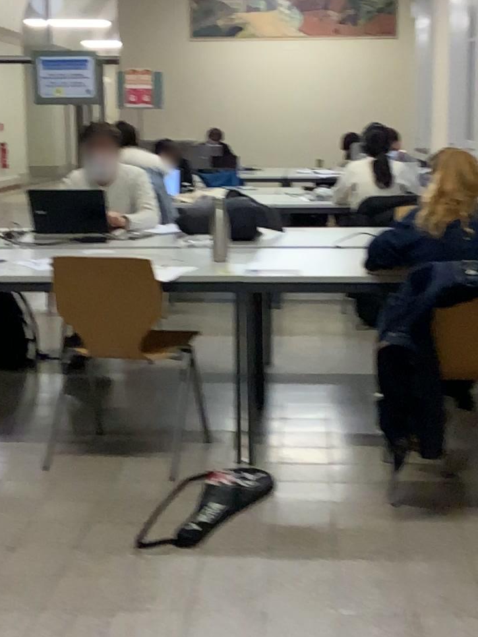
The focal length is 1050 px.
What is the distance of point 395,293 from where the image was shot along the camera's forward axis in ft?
11.7

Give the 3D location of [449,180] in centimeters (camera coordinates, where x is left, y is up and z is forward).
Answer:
(-73, 48, 360)

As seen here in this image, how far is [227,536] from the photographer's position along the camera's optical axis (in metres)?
3.28

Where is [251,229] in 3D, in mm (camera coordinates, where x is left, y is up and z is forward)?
(-59, 409, 4819)

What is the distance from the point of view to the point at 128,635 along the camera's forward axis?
8.81 ft

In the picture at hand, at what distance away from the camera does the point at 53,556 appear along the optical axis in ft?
10.4

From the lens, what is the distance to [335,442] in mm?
4195

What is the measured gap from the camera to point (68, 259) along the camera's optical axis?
387 cm

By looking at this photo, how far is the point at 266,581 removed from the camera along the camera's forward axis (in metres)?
2.98

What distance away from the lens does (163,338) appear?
424 centimetres

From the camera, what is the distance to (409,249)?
3.61m

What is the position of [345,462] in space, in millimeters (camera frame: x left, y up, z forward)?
(-399, -534, 3957)
